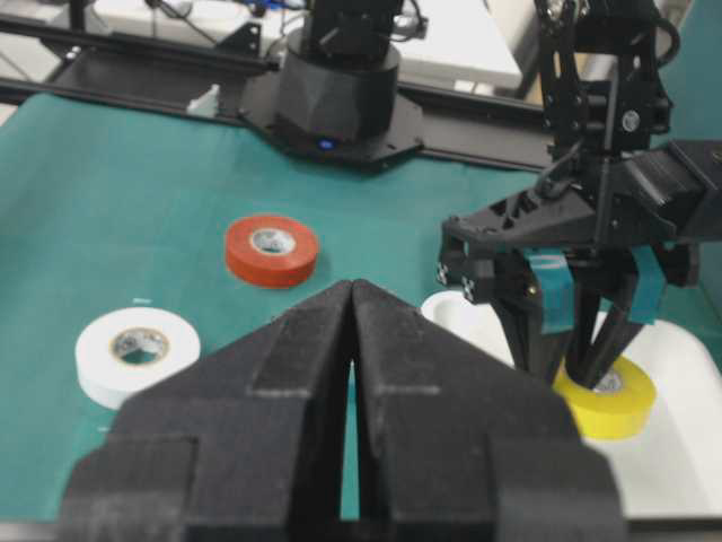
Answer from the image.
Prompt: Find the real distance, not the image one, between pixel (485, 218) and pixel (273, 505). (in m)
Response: around 0.348m

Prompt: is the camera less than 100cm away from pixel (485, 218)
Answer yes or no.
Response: yes

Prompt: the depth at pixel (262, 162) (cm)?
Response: around 73.1cm

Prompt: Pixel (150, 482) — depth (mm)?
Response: around 79mm

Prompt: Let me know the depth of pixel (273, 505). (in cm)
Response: around 7.4cm

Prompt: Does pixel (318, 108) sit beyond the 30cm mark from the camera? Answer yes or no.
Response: yes

